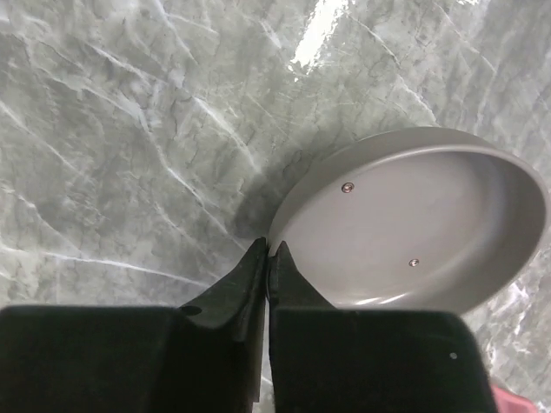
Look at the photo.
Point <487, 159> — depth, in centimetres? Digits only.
12.5
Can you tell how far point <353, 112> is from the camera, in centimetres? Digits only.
14.2
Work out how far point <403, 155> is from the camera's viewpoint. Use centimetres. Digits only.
10.6
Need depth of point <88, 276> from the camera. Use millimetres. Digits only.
154
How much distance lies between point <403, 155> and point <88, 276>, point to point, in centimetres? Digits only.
14.2
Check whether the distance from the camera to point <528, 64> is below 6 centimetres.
No
